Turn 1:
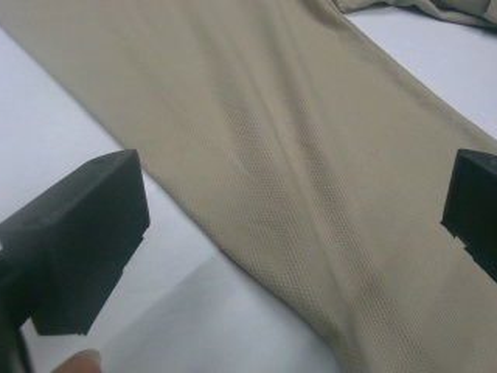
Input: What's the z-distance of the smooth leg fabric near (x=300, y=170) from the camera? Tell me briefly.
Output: It's roughly 15.1 centimetres from the lens.
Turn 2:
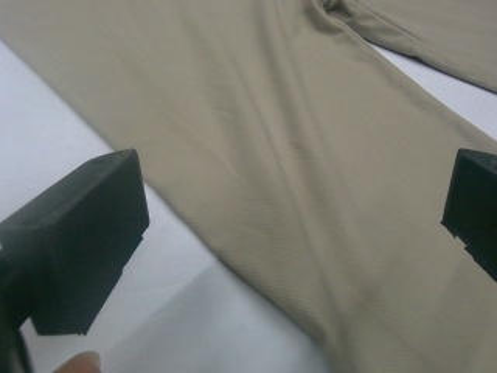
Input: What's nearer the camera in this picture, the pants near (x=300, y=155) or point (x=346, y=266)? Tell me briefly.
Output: Closer: point (x=346, y=266)
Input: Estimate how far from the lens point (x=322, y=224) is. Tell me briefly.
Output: Approximately 13.5 centimetres.
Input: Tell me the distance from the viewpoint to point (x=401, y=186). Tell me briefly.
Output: 15.0 centimetres, roughly.
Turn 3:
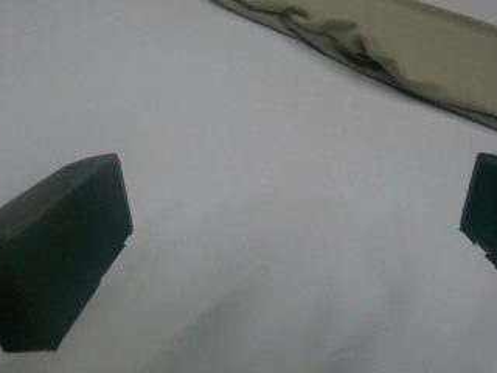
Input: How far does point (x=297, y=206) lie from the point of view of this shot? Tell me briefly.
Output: Looks like 15.3 centimetres.
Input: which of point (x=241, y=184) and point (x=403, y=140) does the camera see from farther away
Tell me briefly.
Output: Point (x=403, y=140).
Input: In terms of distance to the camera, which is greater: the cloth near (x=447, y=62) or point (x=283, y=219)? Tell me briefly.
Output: The farther one is the cloth near (x=447, y=62).
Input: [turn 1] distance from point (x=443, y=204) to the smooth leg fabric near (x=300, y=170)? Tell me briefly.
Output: Straight line: 6.7 centimetres.
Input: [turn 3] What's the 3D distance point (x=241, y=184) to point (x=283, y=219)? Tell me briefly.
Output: Around 2.8 centimetres, point to point.
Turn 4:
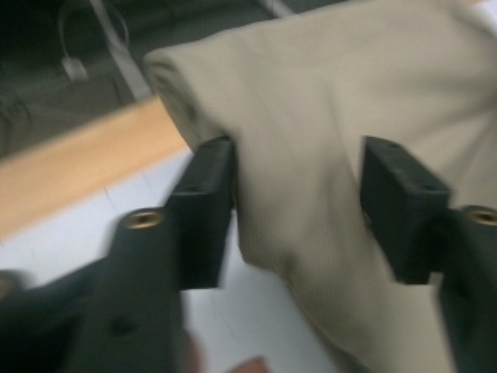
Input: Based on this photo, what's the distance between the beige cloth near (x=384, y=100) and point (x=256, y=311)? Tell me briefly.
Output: Around 15.2 centimetres.
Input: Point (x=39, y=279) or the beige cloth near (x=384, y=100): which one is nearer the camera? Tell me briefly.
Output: The beige cloth near (x=384, y=100) is nearer the lens.
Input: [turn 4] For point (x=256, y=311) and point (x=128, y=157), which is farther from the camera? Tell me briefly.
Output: Point (x=128, y=157), by depth.
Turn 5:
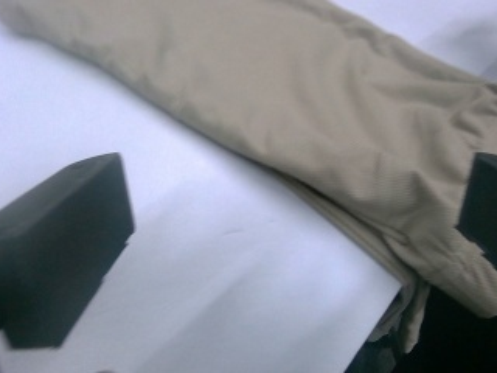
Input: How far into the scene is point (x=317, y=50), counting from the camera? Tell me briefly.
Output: Somewhere near 21.8 centimetres.
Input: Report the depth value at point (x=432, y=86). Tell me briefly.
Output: It's about 20.2 centimetres away.
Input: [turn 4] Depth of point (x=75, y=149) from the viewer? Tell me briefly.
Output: 33.8 centimetres or so.
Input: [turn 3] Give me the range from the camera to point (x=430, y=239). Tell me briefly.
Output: Maybe 14.3 centimetres.
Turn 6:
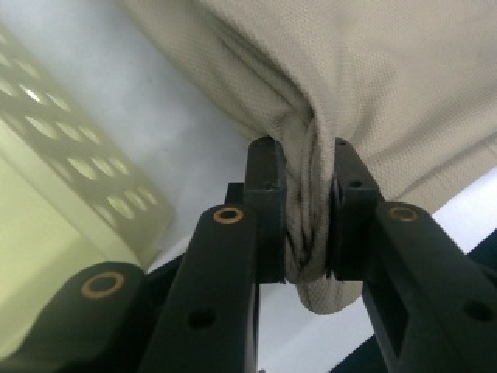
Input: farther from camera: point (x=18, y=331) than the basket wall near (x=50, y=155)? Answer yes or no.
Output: yes
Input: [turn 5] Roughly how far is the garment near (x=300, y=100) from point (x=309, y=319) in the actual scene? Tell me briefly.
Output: That's roughly 11.8 centimetres.
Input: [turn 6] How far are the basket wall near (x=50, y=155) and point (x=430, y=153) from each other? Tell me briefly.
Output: Best guess: 13.0 centimetres.
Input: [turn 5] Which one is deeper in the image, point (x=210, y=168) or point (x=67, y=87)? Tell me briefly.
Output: I think point (x=67, y=87).
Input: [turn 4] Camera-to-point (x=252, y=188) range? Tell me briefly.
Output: It's about 10.8 centimetres away.
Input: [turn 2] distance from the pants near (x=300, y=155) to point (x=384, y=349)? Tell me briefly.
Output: It comes to 8.7 centimetres.
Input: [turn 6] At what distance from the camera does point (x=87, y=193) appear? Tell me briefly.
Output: Depth: 9.2 centimetres.
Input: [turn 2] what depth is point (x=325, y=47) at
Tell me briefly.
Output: Estimated at 21.9 centimetres.
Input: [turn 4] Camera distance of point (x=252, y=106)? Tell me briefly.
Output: 12.0 centimetres, roughly.
